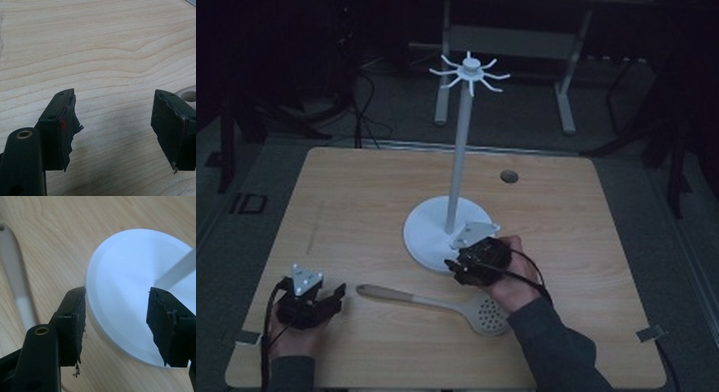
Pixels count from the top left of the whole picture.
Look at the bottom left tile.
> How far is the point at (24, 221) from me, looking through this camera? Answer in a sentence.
Its depth is about 26.4cm.
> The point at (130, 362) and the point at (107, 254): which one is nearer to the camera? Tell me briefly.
the point at (130, 362)
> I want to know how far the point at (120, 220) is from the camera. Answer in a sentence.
Its depth is about 30.3cm.
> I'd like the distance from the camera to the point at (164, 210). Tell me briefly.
Close to 33.9cm.
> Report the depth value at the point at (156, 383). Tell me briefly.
Close to 20.4cm.
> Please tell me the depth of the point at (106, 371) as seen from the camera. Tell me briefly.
About 20.0cm from the camera.
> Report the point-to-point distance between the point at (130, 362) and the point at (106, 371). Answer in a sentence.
My estimate is 3.1cm.
